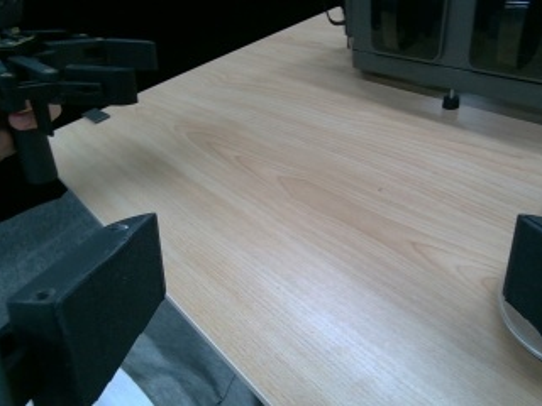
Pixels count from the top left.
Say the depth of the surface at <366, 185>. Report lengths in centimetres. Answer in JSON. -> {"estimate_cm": 30.0}
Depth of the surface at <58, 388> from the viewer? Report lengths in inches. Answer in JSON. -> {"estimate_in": 2.6}
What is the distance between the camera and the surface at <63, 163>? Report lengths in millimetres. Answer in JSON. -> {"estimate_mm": 451}
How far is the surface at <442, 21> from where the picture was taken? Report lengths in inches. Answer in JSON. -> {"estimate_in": 11.9}
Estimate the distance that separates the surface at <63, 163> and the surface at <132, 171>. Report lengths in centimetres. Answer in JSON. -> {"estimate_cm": 10.9}
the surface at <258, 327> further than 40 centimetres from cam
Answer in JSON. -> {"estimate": false}
